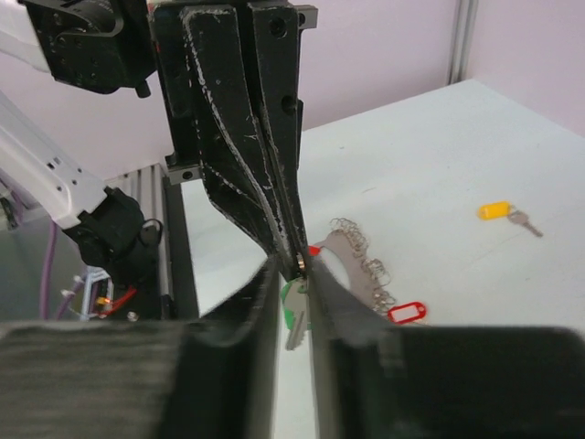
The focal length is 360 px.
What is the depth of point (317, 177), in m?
0.651
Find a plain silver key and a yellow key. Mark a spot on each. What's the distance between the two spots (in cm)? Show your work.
Plain silver key: pixel (516, 217), depth ≈ 51.2 cm
Yellow key: pixel (492, 210), depth ≈ 51.4 cm
Gap in the image plane ≈ 3.6 cm
Depth gap = 51.4 - 51.2 = 0.2 cm
Straight-line distance = √(gap in the image plane² + depth gap²) = √(3.6² + 0.2²) = 3.6 cm
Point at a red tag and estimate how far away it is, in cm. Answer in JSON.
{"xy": [413, 311], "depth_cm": 43.3}
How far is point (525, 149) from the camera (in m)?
0.614
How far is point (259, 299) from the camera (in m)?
0.095
